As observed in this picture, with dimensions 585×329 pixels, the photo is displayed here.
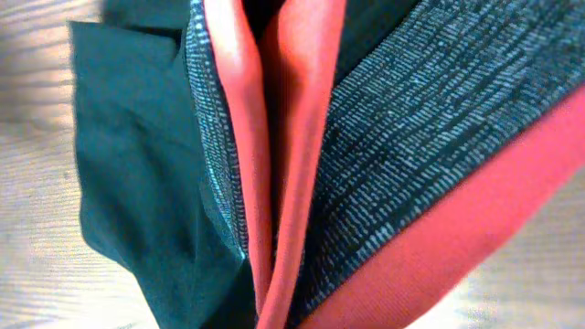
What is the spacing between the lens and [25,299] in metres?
0.304

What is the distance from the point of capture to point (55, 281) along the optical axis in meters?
0.287

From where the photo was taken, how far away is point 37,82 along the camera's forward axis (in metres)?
0.232

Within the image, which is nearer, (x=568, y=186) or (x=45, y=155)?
(x=568, y=186)

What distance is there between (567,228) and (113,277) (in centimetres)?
34.1

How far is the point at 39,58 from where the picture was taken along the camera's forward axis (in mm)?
225

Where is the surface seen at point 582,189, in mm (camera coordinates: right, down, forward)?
(163, 15, 163)

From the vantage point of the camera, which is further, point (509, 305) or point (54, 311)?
point (54, 311)

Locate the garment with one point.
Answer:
(138, 164)

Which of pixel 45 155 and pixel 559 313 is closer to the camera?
pixel 559 313

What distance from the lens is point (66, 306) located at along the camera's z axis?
0.959 ft

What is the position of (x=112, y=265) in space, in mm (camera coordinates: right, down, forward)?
(-158, 91, 263)

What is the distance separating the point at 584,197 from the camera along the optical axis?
0.540ft

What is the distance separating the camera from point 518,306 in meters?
0.188

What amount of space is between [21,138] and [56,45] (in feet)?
0.301

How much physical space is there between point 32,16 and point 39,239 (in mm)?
196

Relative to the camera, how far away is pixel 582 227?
0.168 metres

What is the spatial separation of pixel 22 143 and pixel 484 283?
1.222ft
